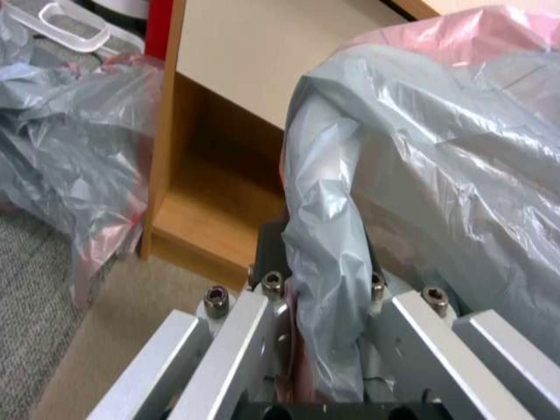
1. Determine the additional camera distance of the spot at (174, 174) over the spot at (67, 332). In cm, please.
About 13.7 cm.
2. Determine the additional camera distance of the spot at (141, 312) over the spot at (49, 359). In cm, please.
About 8.0 cm.
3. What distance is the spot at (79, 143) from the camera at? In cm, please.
About 37.4 cm.
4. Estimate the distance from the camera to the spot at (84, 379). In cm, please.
About 36.0 cm.
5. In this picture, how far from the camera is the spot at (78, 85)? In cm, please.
About 38.5 cm.
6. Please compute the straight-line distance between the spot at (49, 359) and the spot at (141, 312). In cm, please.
About 11.5 cm.
